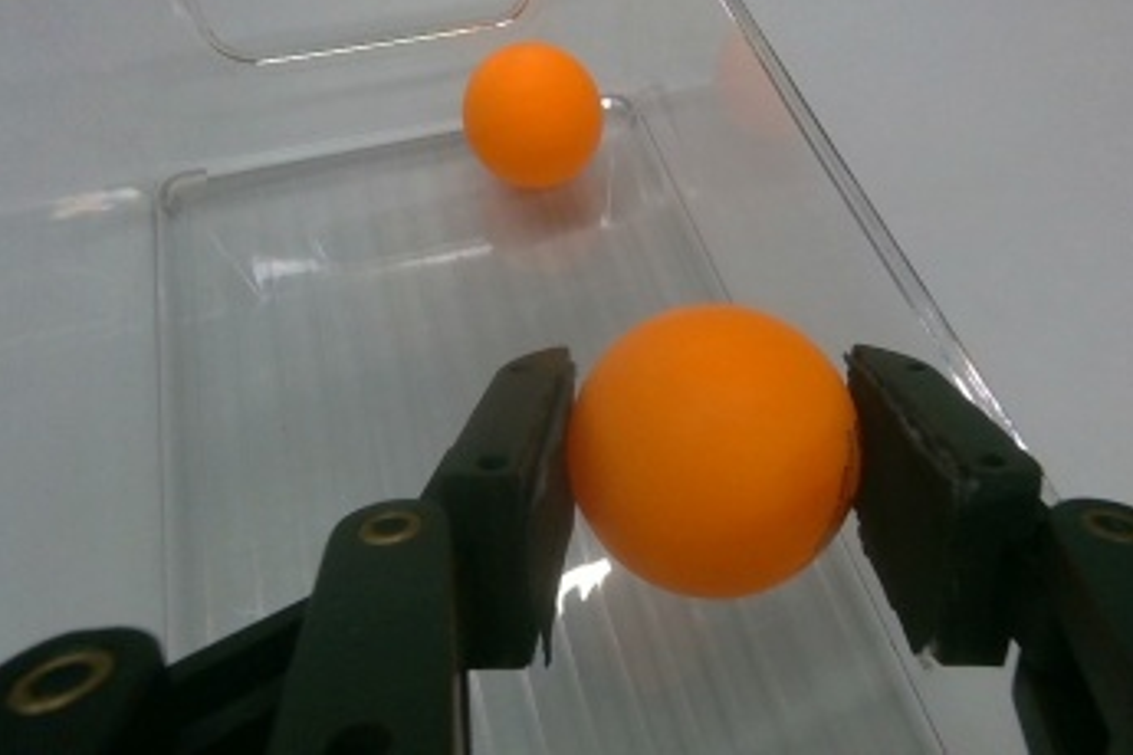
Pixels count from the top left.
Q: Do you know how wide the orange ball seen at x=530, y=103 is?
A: Something like 3.8 centimeters.
